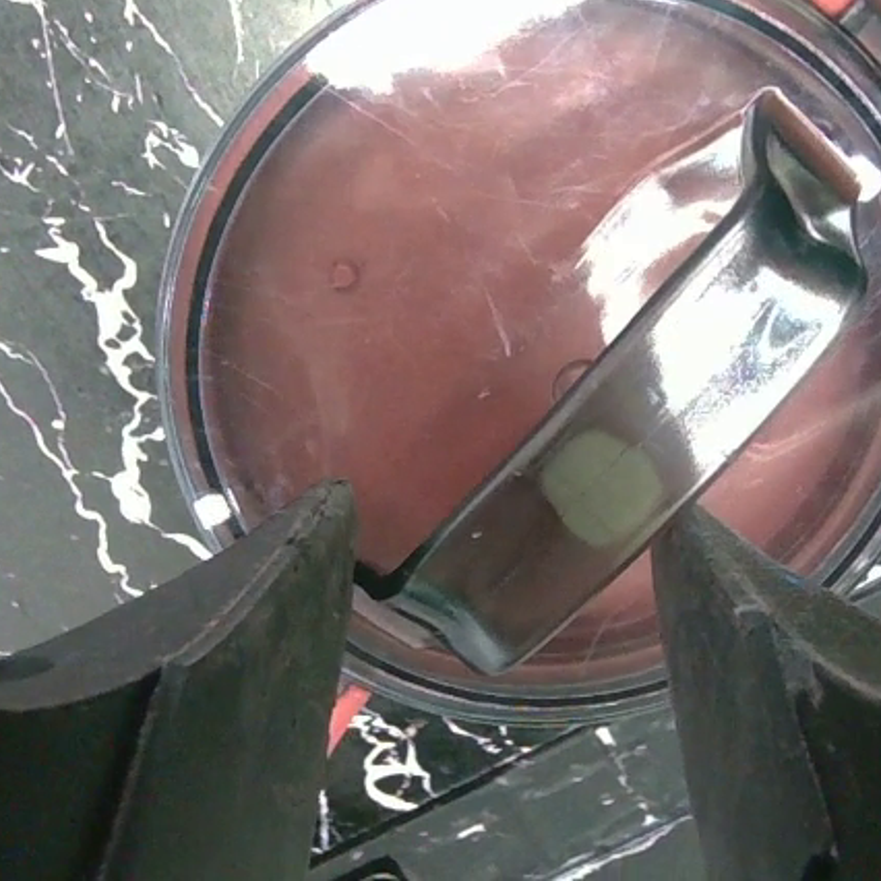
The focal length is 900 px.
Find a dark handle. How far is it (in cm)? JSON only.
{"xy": [700, 354], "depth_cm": 12.2}
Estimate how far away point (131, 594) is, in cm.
35.4
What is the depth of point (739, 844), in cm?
9.4
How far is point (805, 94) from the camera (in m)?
0.146
